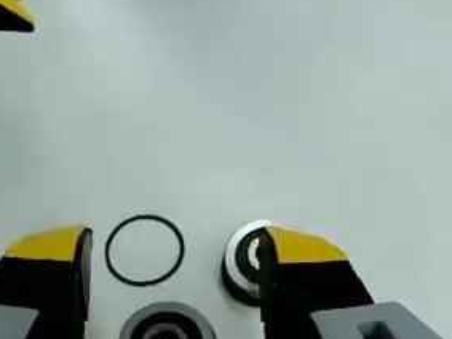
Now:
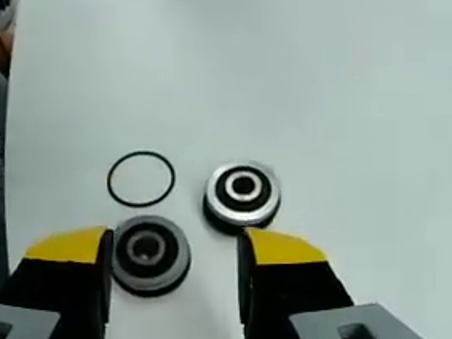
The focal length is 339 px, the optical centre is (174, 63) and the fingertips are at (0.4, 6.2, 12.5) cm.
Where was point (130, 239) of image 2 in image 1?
[144, 334]
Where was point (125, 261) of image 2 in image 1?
out of view
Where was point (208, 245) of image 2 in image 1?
[235, 326]
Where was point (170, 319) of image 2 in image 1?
out of view
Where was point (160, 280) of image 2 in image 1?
out of view
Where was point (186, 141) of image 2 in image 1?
[186, 182]
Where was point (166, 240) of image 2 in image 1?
[188, 333]
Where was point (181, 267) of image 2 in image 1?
out of view
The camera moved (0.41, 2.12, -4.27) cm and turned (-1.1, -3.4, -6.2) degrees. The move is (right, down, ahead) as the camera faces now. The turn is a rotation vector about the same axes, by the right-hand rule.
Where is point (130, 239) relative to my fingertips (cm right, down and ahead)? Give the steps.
Same point in image 1: (144, 334)
Lens distortion: too large to triangulate
Depth by eye ≈ 15.4 cm
Right of the camera ≈ -2.3 cm
Down from the camera ≈ 8.9 cm
From the fingertips = (right, down, depth) - fingertips = (-2.3, 8.9, 15.4) - (0.4, 6.2, 12.5) = (-2.7, 2.7, 2.9) cm
Between the fingers? no
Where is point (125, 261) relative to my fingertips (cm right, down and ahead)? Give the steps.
Same point in image 1: out of view, so can't triangulate
Depth by eye ≈ 14.5 cm
Right of the camera ≈ -2.4 cm
Down from the camera ≈ 9.7 cm
From the fingertips = (right, down, depth) - fingertips = (-2.4, 9.7, 14.5) - (0.4, 6.2, 12.5) = (-2.8, 3.5, 2.0) cm
Between the fingers? no
